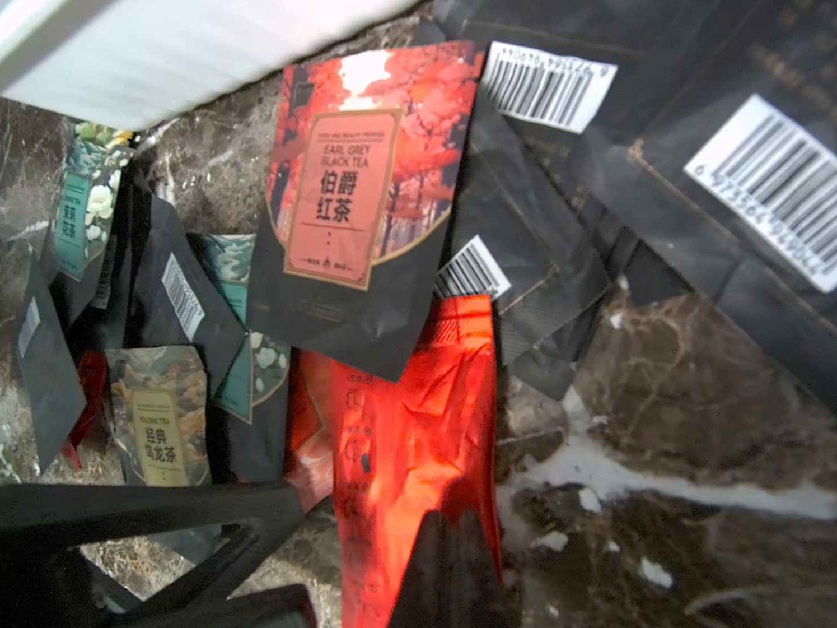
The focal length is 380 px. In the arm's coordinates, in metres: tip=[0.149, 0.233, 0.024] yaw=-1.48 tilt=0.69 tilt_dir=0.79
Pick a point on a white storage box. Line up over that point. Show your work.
White storage box: at (108, 42)
Spot straight below the gripper: (472, 497)
Gap right in the image ≈ -0.098 m
Gap up in the image ≈ 0.126 m
Image right, in the arm's axes = (cos(yaw), sin(yaw)) = (cos(-1.48), sin(-1.48)) = (0.091, -0.996)
Image up, in the arm's axes = (-sin(yaw), cos(yaw)) = (0.996, 0.091)
Move = gap right · image right + gap up · image up = -0.098 · (0.091, -0.996) + 0.126 · (0.996, 0.091) = (0.117, 0.109) m
Goal = tip + move = (0.149, 0.233) + (0.117, 0.109) = (0.266, 0.342) m
Length of the move = √(0.117² + 0.109²) = 0.160 m
Lined up before the move (within 0.02 m)? 0.160 ≥ 0.02, so no
